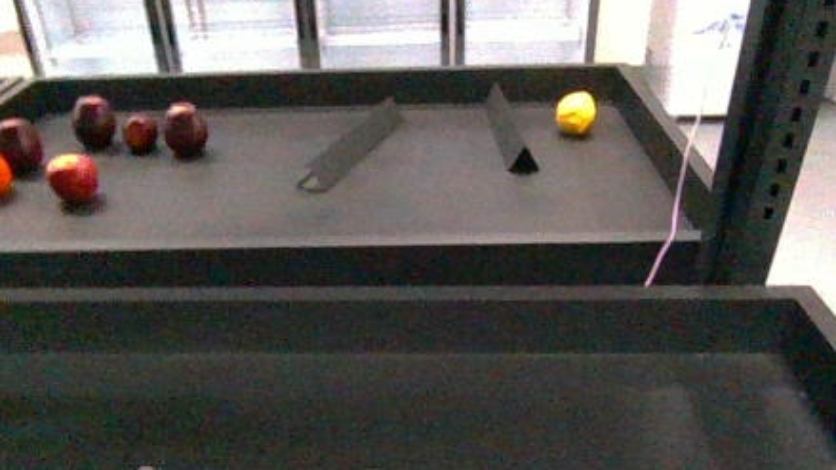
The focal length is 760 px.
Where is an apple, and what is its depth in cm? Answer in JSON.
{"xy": [71, 172], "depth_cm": 109.1}
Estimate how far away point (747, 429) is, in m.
0.704
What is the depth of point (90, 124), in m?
1.274
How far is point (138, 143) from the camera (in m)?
1.260
